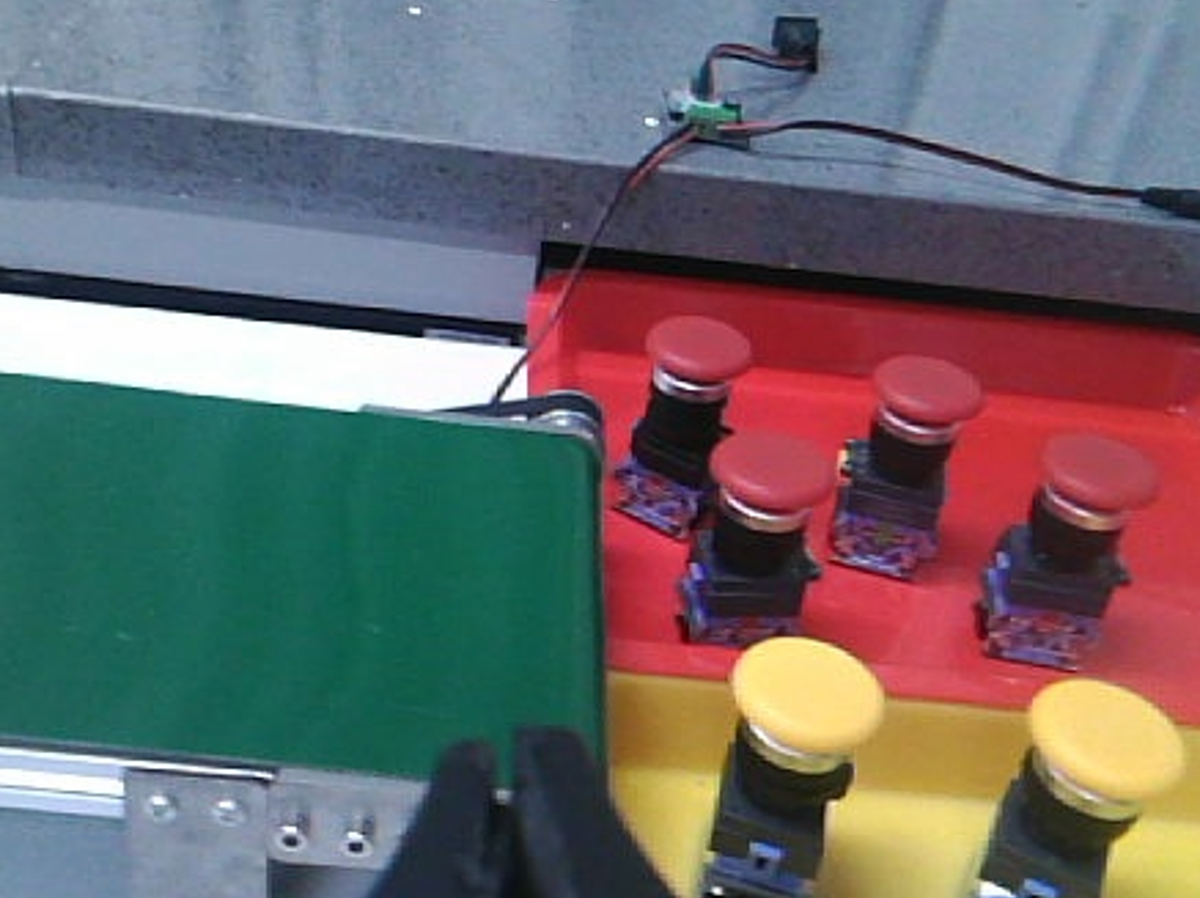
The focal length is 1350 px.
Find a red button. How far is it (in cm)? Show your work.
Position in the image: (704, 352)
Endpoints: (649, 350), (751, 350)
Size in pixels = 751 − 649 = 102 px
Physical size ≈ 3.6 cm
Distance from the camera = focal length × physical size ÷ size in pixels = 1350 × 3.6 ÷ 102 = 47.6 cm
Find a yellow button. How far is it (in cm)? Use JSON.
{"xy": [1099, 737], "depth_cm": 33.4}
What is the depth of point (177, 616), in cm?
34.5
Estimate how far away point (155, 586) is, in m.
0.354
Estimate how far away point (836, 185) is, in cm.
55.6
